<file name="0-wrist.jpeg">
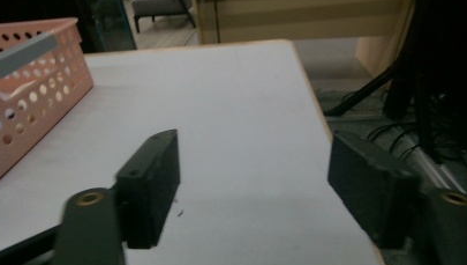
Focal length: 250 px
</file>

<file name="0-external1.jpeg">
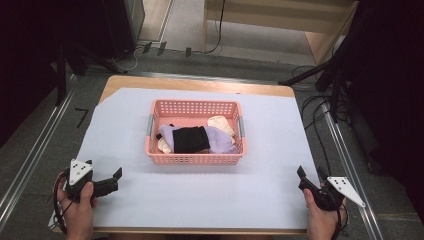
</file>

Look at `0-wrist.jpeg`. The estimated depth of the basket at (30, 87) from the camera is 234 millimetres.
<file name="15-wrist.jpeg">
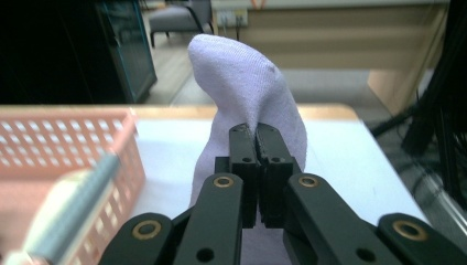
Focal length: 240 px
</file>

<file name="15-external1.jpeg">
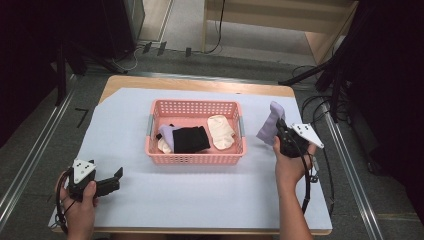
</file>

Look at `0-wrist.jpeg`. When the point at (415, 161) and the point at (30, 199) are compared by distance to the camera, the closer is the point at (30, 199).
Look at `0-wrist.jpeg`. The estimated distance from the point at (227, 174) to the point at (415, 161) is 1164 millimetres.
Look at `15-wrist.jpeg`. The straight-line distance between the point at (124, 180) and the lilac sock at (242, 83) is 163 millimetres.
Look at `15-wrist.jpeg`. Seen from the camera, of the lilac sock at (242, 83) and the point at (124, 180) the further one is the point at (124, 180).
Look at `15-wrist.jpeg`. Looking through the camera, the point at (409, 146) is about 1211 millimetres away.
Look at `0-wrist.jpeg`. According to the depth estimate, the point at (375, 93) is 1493 millimetres from the camera.
